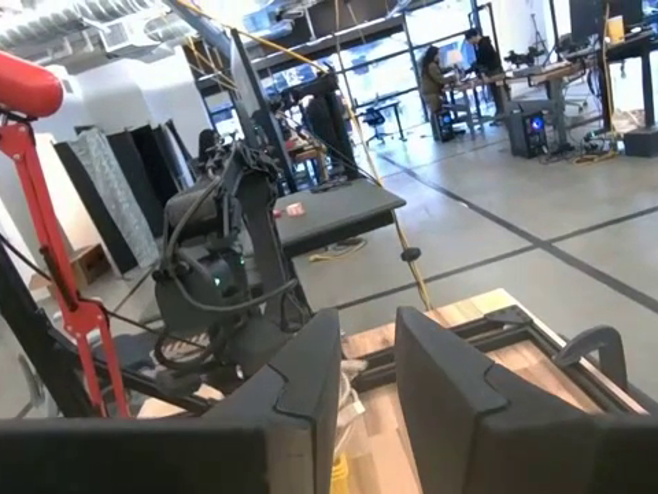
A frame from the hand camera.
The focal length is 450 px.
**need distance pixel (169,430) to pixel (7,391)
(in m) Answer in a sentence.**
The distance from pixel (169,430) to pixel (7,391) is 4.20 m.

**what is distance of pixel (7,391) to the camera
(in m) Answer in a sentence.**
In this image, the depth of pixel (7,391) is roughly 3.29 m.

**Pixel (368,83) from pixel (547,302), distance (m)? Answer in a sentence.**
The Euclidean distance from pixel (368,83) to pixel (547,302) measures 4.23 m.

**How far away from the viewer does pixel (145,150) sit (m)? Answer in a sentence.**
From the viewpoint of this photo, pixel (145,150) is 5.70 m away.

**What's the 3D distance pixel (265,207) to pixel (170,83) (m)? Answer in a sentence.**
As the crow flies, pixel (265,207) to pixel (170,83) is 5.62 m.

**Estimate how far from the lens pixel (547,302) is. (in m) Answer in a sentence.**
From the lens, pixel (547,302) is about 2.35 m away.

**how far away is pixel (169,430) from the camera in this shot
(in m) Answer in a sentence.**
Pixel (169,430) sits 0.03 m from the camera.

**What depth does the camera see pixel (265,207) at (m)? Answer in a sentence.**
Pixel (265,207) is at a depth of 0.68 m.

